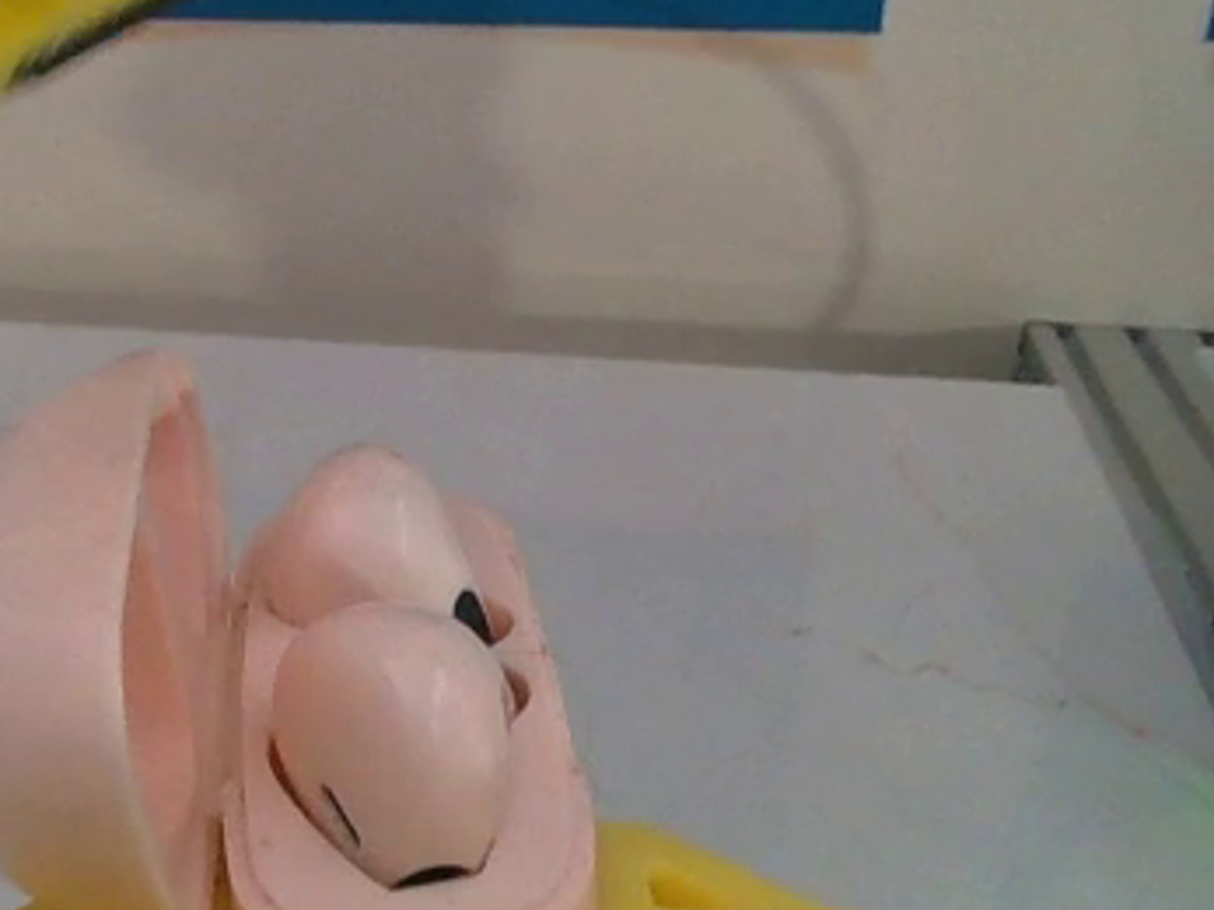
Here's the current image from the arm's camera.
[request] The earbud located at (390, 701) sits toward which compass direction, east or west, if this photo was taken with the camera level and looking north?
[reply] west
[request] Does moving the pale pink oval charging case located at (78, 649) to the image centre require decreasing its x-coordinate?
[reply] no
